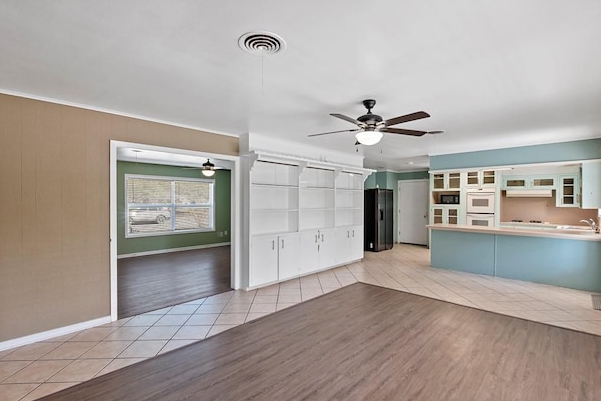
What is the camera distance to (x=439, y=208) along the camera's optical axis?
7.06 metres

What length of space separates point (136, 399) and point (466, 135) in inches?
202

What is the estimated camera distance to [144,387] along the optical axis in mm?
2241

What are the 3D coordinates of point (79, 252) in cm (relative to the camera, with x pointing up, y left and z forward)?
(-58, 245, 329)

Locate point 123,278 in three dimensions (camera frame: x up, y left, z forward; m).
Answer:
(-1.40, 3.18, 5.31)

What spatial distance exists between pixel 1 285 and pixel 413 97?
441 cm

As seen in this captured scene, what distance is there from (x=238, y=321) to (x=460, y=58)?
3.39m

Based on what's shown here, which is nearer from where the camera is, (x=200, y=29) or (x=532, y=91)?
(x=200, y=29)

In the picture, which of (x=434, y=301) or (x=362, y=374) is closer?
(x=362, y=374)

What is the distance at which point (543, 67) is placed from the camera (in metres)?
2.28

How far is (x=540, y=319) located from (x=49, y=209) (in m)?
5.66

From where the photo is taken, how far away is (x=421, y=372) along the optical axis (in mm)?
2378

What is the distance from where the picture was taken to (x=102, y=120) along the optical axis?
3437 millimetres

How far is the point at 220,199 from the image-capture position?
9.07 meters

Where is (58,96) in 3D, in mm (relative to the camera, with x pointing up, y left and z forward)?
(1057, 2457, 3027)

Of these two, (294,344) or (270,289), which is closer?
(294,344)

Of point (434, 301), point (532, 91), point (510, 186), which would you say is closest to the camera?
point (532, 91)

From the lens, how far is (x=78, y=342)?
2988mm

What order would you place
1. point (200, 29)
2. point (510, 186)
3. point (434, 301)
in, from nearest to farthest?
1. point (200, 29)
2. point (434, 301)
3. point (510, 186)

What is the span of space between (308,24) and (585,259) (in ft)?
18.4

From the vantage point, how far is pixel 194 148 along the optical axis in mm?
4227

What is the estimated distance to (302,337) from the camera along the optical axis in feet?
9.97

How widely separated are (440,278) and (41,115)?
6.13 m
